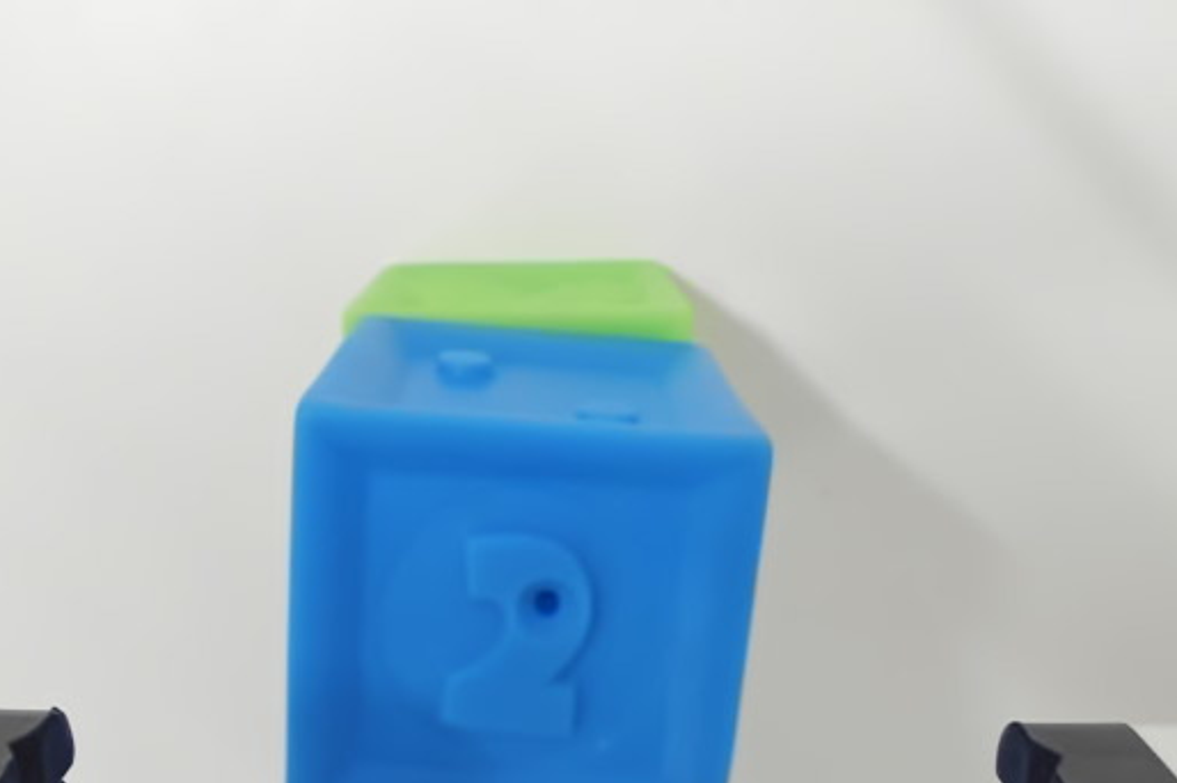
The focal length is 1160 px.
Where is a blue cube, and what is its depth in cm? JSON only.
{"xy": [532, 507], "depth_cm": 13.2}
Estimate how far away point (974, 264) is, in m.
0.22
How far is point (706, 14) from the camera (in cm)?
20.9
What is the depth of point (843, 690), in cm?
24.9
